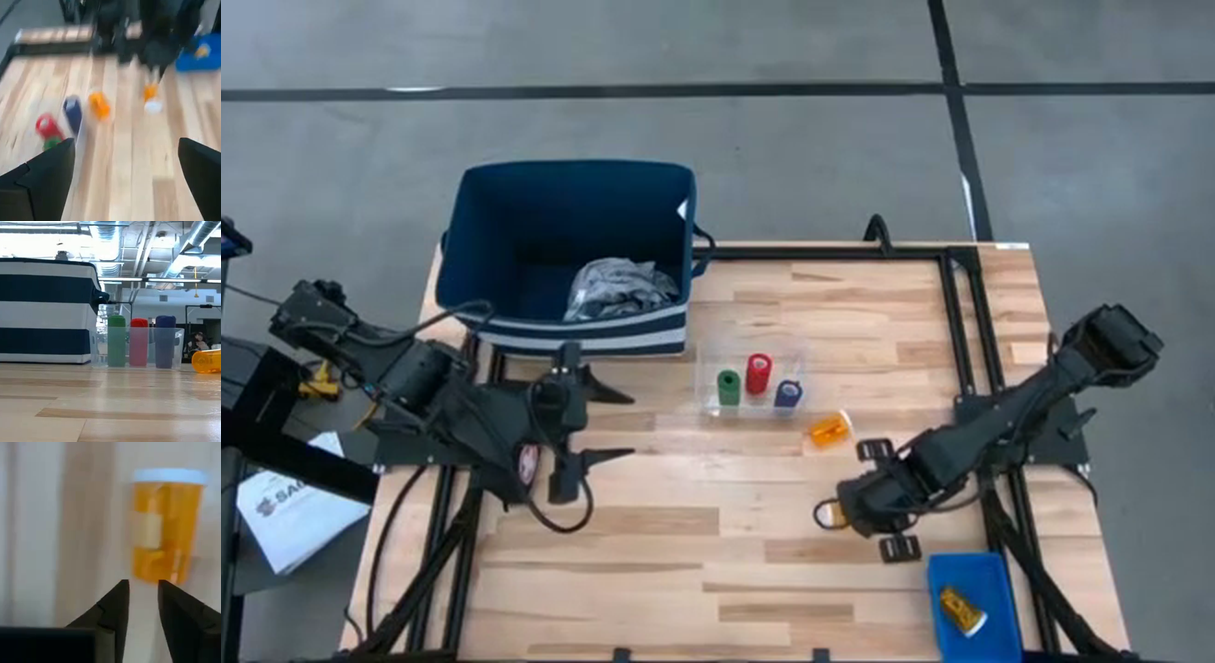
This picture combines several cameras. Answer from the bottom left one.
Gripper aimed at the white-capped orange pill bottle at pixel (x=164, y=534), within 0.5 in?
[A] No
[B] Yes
A
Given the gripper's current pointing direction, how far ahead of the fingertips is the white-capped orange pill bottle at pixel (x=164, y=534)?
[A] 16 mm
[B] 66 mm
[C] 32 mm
C
